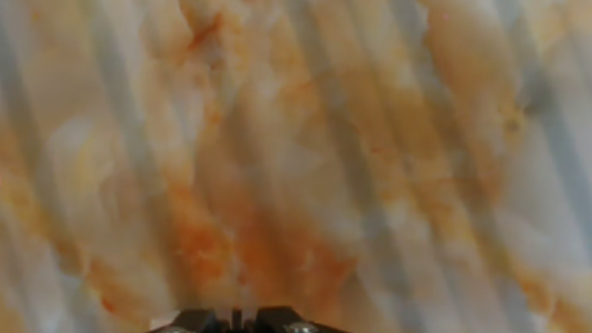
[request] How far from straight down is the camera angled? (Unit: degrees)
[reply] approx. 5°
